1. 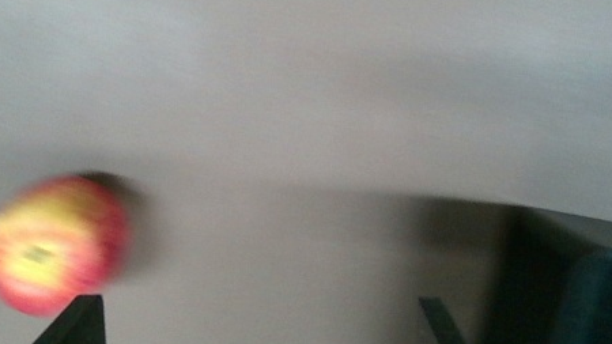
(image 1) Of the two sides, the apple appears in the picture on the left.
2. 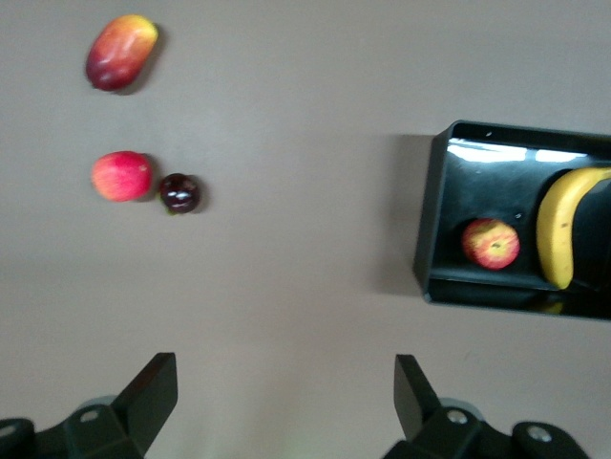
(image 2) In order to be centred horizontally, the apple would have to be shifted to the left.
